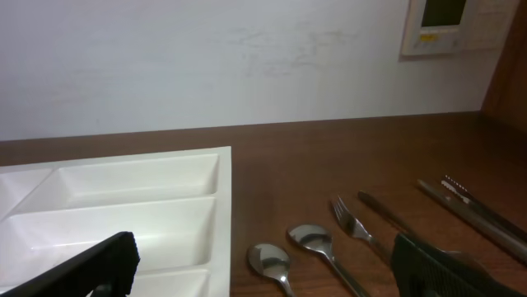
Determine the axial distance between the fingertips and the spoon at (268, 258). -> 0.145 metres.
Still short of the fork at (350, 223) after the jaws advance 0.08 metres straight ahead? -> yes
wrist view, how much up or down to line the jaws with the spoon at (268, 258)? -> You need 0.162 metres down.
